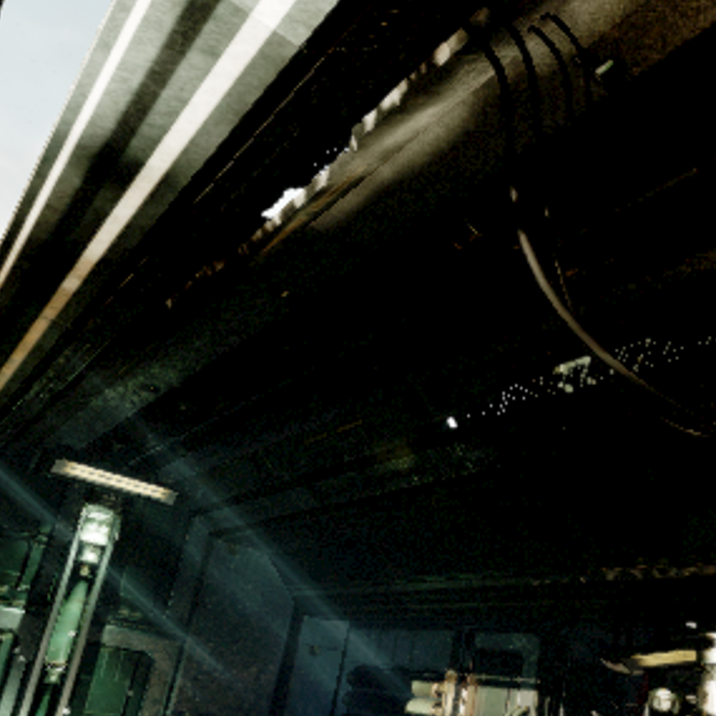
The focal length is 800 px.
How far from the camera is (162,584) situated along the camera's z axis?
12938 mm

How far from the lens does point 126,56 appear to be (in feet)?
11.3

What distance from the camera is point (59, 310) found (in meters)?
5.93

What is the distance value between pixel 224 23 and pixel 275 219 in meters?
2.11

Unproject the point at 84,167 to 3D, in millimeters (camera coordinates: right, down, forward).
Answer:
(-1187, -820, 4234)

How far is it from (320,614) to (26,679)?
4151mm

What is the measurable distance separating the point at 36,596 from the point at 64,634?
76 cm

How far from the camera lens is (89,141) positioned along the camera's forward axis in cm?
404

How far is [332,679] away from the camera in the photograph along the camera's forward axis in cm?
1371

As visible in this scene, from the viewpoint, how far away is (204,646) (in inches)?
509

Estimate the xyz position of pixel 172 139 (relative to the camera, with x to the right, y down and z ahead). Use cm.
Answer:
(-73, -88, 385)

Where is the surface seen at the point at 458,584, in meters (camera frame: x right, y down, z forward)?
(1.25, 2.84, 9.68)

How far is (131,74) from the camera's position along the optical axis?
3536 millimetres

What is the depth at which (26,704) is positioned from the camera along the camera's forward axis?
11.2 m

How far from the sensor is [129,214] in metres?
4.53
